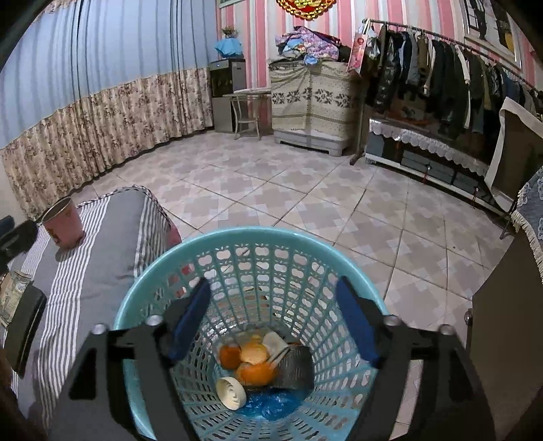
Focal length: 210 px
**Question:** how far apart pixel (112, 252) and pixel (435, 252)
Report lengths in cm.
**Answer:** 122.9 cm.

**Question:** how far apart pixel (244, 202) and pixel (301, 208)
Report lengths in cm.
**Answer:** 32.4 cm.

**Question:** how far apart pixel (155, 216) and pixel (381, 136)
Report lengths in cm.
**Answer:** 175.4 cm.

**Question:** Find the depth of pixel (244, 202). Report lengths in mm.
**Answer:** 1197 mm.

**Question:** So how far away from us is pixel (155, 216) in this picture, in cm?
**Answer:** 36.6 cm.

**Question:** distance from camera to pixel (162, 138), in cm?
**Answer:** 225.2 cm.

